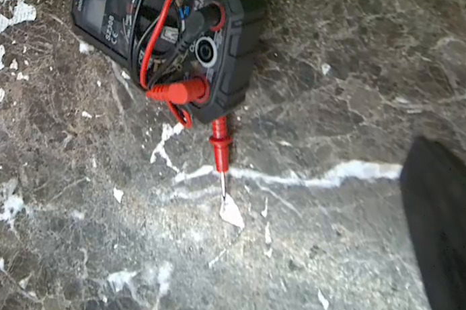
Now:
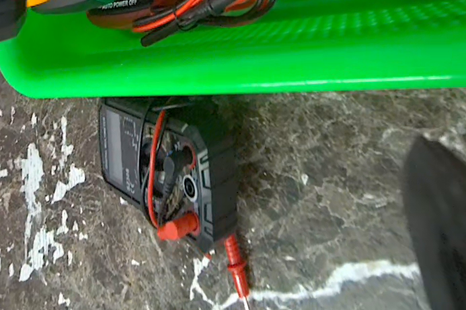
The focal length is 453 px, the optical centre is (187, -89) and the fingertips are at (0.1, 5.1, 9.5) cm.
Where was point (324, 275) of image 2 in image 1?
[324, 167]
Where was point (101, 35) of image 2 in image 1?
out of view
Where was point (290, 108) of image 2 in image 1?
out of view
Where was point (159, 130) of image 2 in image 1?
out of view
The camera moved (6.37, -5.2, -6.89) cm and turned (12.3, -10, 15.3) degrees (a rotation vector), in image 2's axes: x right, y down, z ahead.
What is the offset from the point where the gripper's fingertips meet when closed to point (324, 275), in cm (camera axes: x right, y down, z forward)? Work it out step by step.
Match in image 1: (324, 167)
Lens distortion: small
Corrected for the turn = (324, 167) rotated by (-12.3, 10, -15.3) degrees = (545, 276)
Shift in x = 545 − 324 = 221 px
Pixels from centre = 545 − 187 = 358 px
Depth = (focal length × move right − pixels from centre × move ahead) / shift = (453 × 6.37 − 358 × (-6.89)) / 221 = (2885.61 − (-2466.62)) / 221 = 5352.23 / 221 = 24.2 cm
Right of the camera ≈ 7.3 cm
Down from the camera ≈ 18.2 cm
From the fingertips = (right, down, depth) − fingertips = (7.3, 18.2, 24.2) − (0.1, 5.1, 9.5) = (7.2, 13.1, 14.7) cm
Between the fingers? no
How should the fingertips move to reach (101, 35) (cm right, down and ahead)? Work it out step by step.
Match in image 1: out of view, so can't triangulate
Depth by eye ≈ 35.0 cm
Right of the camera ≈ -6.6 cm
Down from the camera ≈ 9.0 cm
From the fingertips = (right, down, depth) − fingertips = (-6.6, 9.0, 35.0) − (0.1, 5.1, 9.5) = (-6.7, 3.9, 25.5) cm
Between the fingers? no
